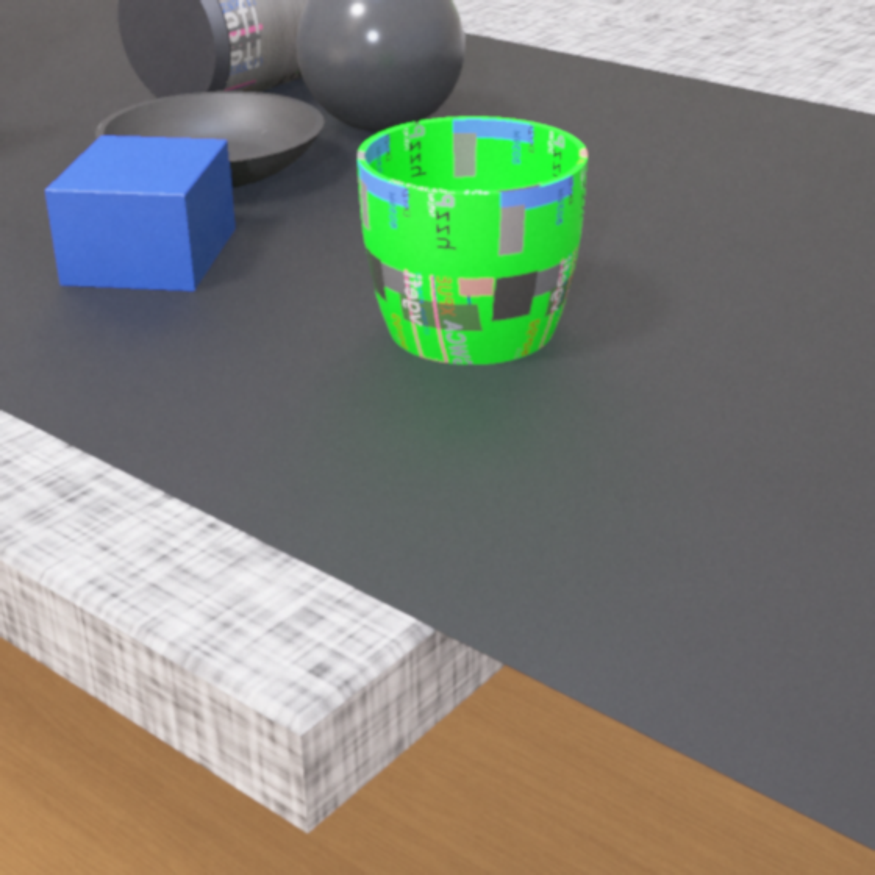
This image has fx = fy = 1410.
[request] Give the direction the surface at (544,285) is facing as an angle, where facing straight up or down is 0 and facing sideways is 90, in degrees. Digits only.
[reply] 82
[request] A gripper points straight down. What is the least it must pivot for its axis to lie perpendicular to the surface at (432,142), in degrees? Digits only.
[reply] 89
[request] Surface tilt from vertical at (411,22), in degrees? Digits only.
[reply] 27
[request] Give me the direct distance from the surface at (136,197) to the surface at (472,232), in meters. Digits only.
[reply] 0.117
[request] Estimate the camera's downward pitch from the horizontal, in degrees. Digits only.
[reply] 31
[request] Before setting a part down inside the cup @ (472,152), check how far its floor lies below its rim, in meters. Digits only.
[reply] 0.049
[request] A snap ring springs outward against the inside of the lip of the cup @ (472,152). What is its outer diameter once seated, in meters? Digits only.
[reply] 0.060
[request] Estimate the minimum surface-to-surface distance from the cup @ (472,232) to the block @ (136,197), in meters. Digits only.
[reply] 0.059
